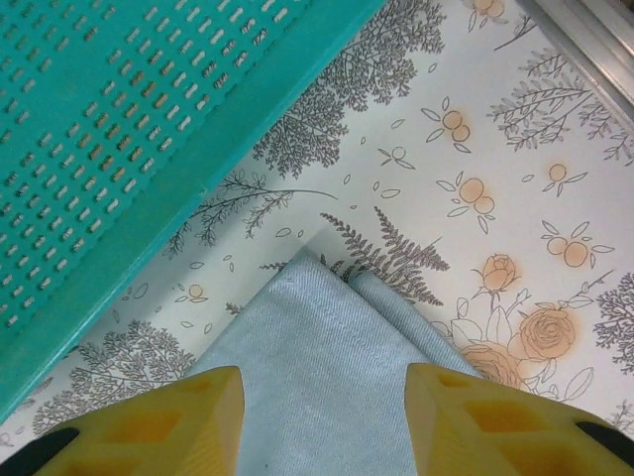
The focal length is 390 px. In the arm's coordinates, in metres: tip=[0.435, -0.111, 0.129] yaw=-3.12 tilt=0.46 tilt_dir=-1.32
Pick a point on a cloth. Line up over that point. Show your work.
Cloth: pixel (322, 351)
Where the gripper would land: (343, 312)
Offset right in the picture: about -0.011 m
Offset up in the picture: about -0.021 m
Picture right, in the arm's axes = (cos(yaw), sin(yaw)) = (cos(-3.12), sin(-3.12)) = (-1.000, -0.022)
Picture up, in the arm's axes = (-sin(yaw), cos(yaw)) = (0.022, -1.000)
Move = offset right * picture right + offset up * picture up = -0.011 * (-1.000, -0.022) + (-0.021) * (0.022, -1.000) = (0.011, 0.021) m
New position = tip + move = (0.435, -0.111) + (0.011, 0.021) = (0.446, -0.090) m
Length of the move = sqrt(0.011^2 + 0.021^2) = 0.024 m
Already lined up (within 0.02 m)? 0.024 >= 0.02, so no
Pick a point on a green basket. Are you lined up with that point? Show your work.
Green basket: pixel (133, 104)
Where the gripper would land: (343, 312)
Offset right in the picture: about -0.110 m
Offset up in the picture: about 0.108 m
Picture right, in the arm's axes = (cos(yaw), sin(yaw)) = (cos(-3.12), sin(-3.12)) = (-1.000, -0.022)
Picture up, in the arm's axes = (-sin(yaw), cos(yaw)) = (0.022, -1.000)
Move = offset right * picture right + offset up * picture up = -0.110 * (-1.000, -0.022) + 0.108 * (0.022, -1.000) = (0.112, -0.106) m
New position = tip + move = (0.435, -0.111) + (0.112, -0.106) = (0.547, -0.217) m
Length of the move = sqrt(0.112^2 + (-0.106)^2) = 0.154 m
Lined up (within 0.02 m)? 0.154 >= 0.02, so no
